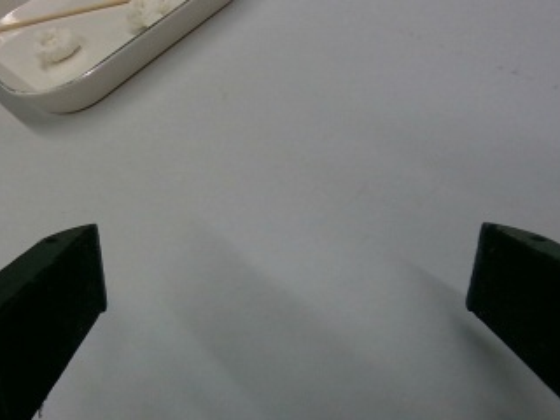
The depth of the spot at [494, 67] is 0.157 meters.
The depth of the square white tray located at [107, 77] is 0.171 meters.
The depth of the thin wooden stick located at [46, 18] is 0.227 meters.
